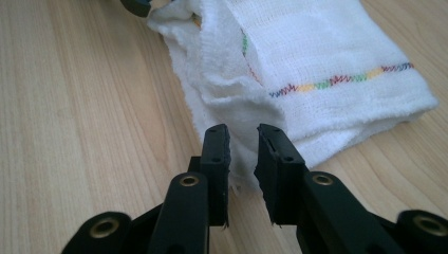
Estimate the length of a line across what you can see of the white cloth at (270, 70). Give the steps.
True size ≈ 12.5 cm
Endpoints: (191, 108), (373, 23)
Size in pixels = √((373 - 191)² + (108 - 23)²) = 201 px
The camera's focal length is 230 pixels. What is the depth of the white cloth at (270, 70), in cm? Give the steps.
Depth = focal length · true size / size in pixels = 230 · 12.5 / 201 = 14.3 cm
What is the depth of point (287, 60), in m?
0.132
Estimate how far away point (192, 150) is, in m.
0.129
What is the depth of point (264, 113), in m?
0.092
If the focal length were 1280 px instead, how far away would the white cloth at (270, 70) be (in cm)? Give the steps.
Depth = focal length · true size / size in pixels = 1280 · 12.5 / 201 = 79.6 cm
